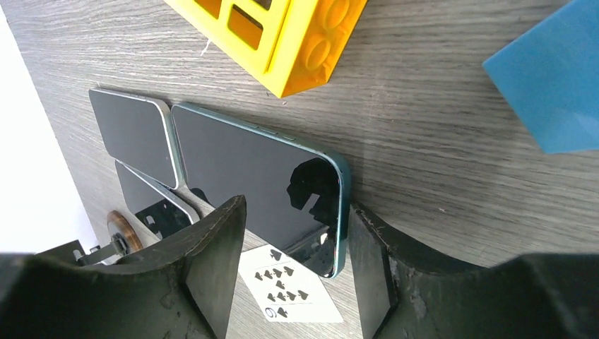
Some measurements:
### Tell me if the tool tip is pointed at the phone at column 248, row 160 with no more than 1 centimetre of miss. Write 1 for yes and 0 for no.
0

